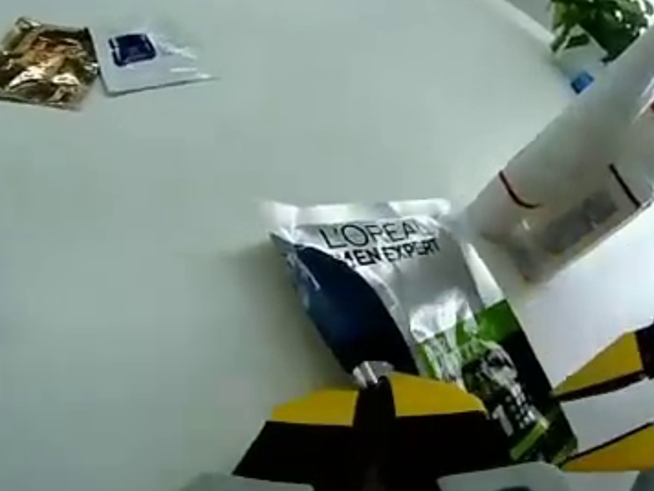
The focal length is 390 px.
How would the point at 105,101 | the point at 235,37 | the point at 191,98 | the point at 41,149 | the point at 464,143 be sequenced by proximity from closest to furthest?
the point at 41,149
the point at 105,101
the point at 191,98
the point at 235,37
the point at 464,143

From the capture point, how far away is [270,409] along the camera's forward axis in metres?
0.116

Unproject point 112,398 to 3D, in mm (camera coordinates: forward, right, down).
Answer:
(96, -64, 46)

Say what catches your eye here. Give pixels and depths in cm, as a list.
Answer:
- blue square (143, 52): 16.9 cm
- round white table (50, 237): 10.8 cm

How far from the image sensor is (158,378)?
4.15 inches

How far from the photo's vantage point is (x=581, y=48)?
2.356 ft

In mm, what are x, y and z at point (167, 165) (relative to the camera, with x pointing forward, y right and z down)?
(145, -65, -30)

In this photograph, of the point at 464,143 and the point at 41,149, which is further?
the point at 464,143

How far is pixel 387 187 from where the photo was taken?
0.640 ft

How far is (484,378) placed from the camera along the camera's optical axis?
5.89 inches

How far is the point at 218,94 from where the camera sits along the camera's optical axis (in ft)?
0.586

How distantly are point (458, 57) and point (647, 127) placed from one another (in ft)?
0.947

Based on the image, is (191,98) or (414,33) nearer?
(191,98)

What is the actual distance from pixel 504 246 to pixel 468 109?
152mm

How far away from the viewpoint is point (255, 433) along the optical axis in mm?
109

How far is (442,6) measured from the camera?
50.4cm

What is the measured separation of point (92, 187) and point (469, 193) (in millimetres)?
208

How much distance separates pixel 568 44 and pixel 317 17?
82.7 centimetres
